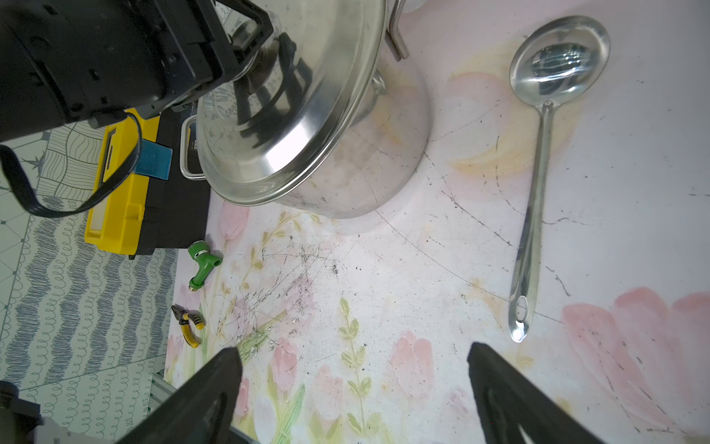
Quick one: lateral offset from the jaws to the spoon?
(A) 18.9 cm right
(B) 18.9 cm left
A
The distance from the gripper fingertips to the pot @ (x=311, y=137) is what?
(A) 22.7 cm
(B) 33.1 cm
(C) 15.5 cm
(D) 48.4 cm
C
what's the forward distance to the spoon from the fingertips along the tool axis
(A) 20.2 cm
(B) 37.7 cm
A
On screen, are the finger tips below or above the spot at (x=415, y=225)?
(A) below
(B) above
A
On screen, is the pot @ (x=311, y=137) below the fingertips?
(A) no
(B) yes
A
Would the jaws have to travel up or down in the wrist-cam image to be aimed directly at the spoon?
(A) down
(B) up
B
